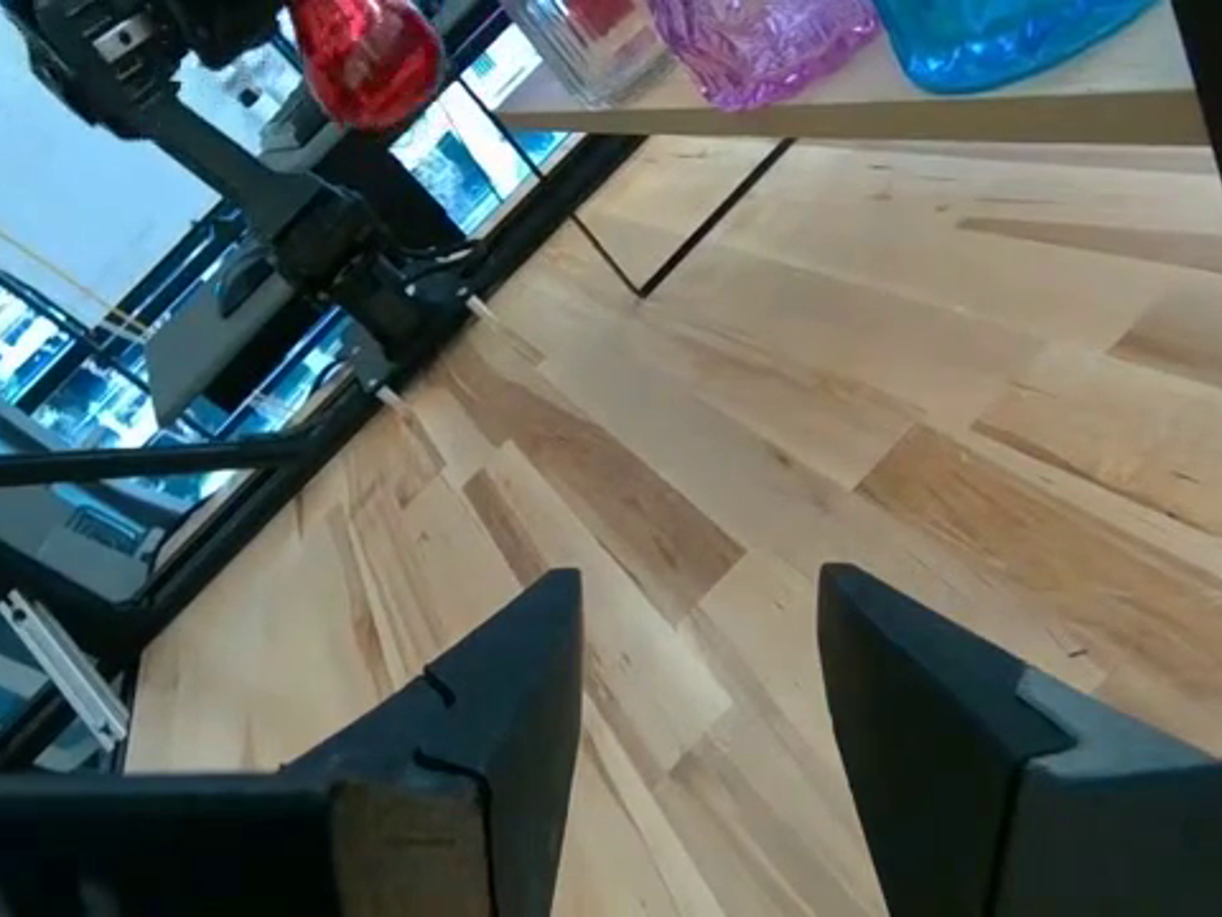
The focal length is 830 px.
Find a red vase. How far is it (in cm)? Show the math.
Location: (367, 39)
Edge pixels: (306, 64), (441, 64)
Apparent span = 441 - 306 = 135 px
Physical span ≈ 6.3 cm
Distance = focal length · physical span / apparent span = 830 · 6.3 / 135 = 38.7 cm
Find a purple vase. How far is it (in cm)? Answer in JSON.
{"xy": [757, 47], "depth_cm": 22.0}
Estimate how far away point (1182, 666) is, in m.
0.214
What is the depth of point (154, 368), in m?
1.148
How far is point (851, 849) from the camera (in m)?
0.237
